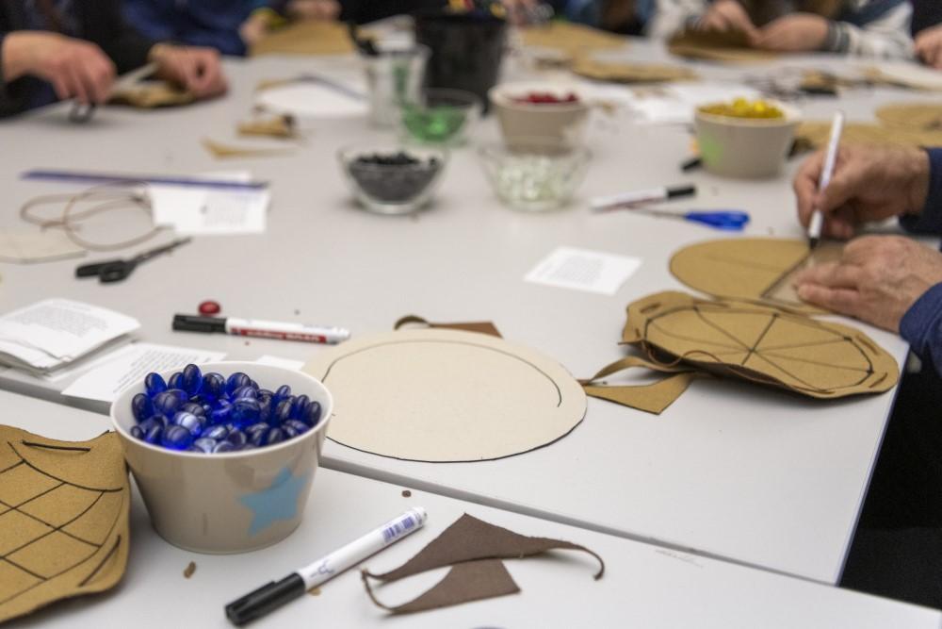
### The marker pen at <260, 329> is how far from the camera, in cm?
Roughly 103.1 centimetres from the viewpoint.

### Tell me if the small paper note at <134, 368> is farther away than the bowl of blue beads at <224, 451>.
Yes.

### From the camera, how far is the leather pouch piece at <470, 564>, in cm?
Maybe 79.8 centimetres.

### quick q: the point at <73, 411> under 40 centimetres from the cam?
No.

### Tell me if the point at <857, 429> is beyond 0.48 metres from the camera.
Yes.

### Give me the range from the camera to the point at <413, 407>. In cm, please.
The camera is 94.0 centimetres from the point at <413, 407>.

